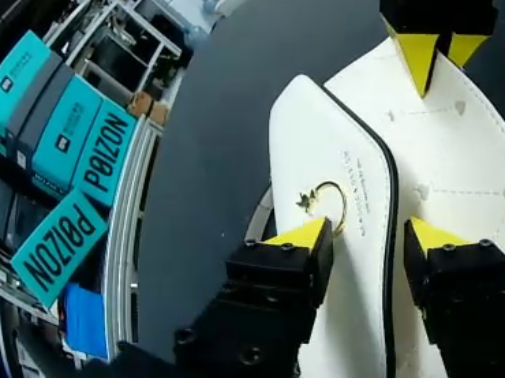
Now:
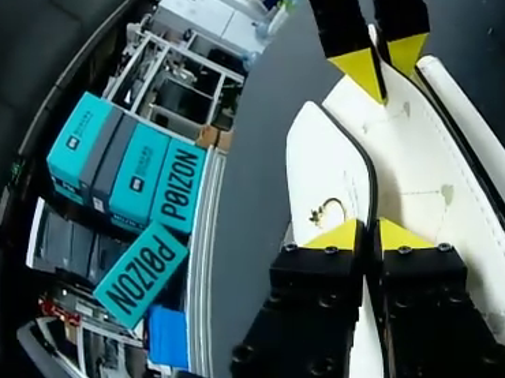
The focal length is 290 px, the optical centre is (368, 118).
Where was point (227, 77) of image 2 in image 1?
[165, 46]
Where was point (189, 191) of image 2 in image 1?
[114, 161]
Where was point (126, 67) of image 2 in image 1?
[70, 15]
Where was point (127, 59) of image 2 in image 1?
[74, 6]
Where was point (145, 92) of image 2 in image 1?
[83, 45]
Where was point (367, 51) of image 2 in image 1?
[434, 37]
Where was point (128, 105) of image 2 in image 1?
[65, 56]
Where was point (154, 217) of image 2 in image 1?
[76, 184]
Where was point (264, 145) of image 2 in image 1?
[216, 122]
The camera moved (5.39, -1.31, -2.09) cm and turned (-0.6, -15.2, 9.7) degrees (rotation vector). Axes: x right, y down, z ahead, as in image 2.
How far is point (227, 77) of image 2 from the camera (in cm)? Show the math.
Same point in image 1: (165, 46)
Lens distortion: too large to triangulate
Depth by eye ~ 365.6 cm
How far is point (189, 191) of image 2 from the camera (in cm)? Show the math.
Same point in image 1: (114, 161)
Lens distortion: too large to triangulate
Depth by eye ~ 84.4 cm
